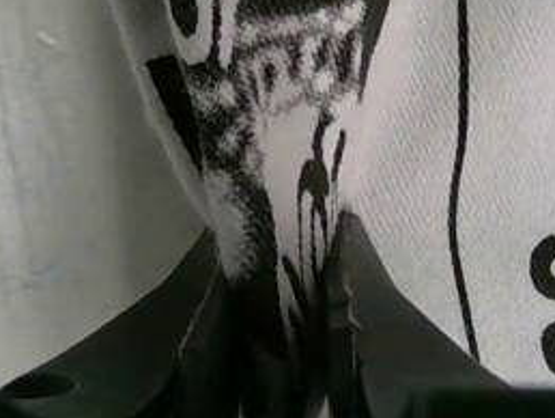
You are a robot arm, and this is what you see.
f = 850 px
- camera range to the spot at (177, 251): 6.2 inches
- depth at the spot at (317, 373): 4.7 inches
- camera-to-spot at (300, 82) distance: 4.5 inches
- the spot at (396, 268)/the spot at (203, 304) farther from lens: the spot at (396, 268)
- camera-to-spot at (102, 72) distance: 5.7 inches
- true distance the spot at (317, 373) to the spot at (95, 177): 2.2 inches
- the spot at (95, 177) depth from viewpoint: 5.9 inches
